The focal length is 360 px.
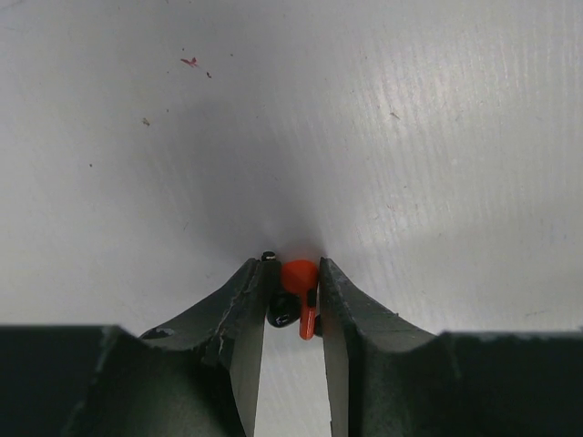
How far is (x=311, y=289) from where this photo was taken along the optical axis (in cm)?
14.6

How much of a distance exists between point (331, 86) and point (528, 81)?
0.222 feet

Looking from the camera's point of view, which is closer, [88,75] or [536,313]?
[88,75]

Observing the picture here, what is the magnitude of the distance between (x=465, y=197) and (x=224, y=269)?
0.10 m

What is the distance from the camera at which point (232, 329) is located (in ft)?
0.26

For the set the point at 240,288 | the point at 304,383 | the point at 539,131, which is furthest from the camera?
the point at 304,383

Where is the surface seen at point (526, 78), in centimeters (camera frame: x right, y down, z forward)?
(8.1, -4.9, 12.1)

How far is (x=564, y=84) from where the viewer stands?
4.77 inches

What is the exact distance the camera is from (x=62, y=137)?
134 millimetres

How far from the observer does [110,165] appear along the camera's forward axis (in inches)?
5.39

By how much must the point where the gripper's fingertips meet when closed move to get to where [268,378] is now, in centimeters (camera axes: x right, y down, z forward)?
(-1.2, 5.9, 2.5)

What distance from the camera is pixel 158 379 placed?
4.6 centimetres

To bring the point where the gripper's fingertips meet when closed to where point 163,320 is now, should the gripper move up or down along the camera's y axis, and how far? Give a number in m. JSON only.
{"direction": "down", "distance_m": 0.028}

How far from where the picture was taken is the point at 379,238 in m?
0.14

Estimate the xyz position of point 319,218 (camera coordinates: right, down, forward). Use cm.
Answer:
(1.1, -0.2, 14.3)

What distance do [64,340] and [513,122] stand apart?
0.475ft

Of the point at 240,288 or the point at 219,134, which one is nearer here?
the point at 240,288

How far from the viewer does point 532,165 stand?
0.433ft

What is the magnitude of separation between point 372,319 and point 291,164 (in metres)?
0.07

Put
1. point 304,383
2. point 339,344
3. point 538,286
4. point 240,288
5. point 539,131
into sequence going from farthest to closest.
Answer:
point 304,383 → point 538,286 → point 539,131 → point 240,288 → point 339,344

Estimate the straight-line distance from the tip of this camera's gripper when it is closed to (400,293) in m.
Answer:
0.05

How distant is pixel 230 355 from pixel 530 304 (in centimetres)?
14.3

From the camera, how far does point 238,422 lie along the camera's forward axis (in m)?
0.08

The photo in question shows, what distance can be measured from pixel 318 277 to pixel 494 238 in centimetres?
7.3

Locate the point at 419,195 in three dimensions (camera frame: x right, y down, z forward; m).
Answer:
(0.049, -0.010, 0.138)

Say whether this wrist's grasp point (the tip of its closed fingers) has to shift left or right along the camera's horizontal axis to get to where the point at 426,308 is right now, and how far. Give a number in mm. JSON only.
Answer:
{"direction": "right", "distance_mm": 59}
